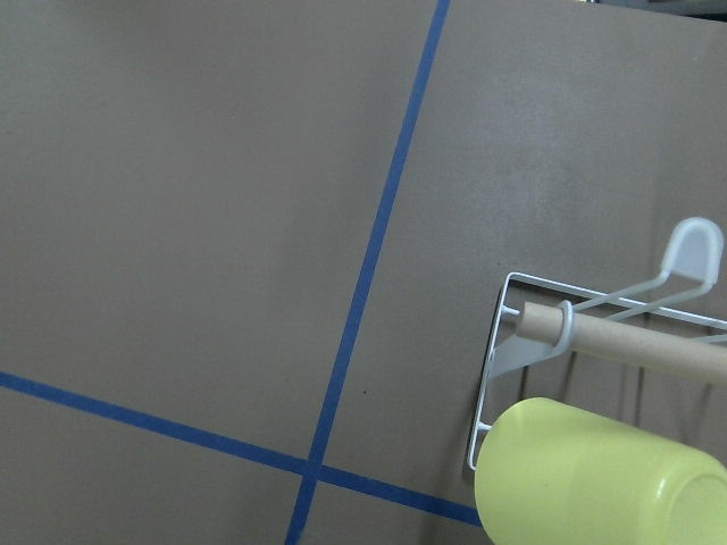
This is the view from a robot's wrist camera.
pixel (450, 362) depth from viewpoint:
35.6 cm
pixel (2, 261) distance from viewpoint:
40.4 cm
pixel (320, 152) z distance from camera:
40.7 cm
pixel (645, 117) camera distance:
39.3 cm
